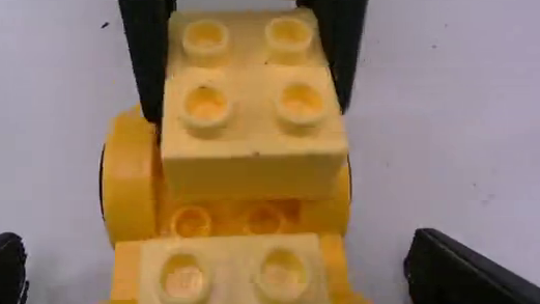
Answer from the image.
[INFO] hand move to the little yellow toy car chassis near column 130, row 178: Left by 2.0 cm, up by 1.8 cm and forward by 0.4 cm
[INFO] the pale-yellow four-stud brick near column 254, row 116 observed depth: 7.1 cm
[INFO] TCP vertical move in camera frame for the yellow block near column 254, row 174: Up
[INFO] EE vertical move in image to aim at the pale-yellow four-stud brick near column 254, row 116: Up
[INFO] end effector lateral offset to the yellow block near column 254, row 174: Right by 0.6 cm
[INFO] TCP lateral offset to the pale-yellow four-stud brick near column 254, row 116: Right by 0.6 cm
